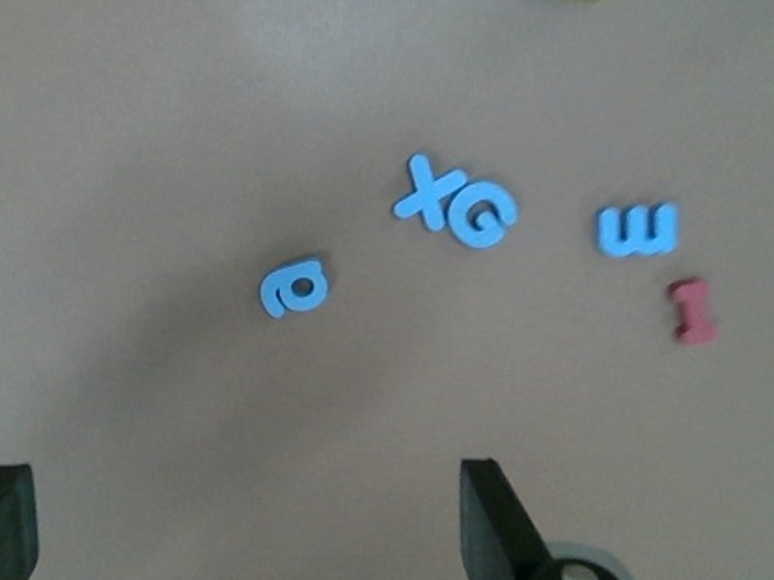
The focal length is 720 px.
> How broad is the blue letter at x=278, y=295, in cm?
About 2.3 cm, judging by the image.
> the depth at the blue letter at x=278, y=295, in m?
0.357 m, roughly.
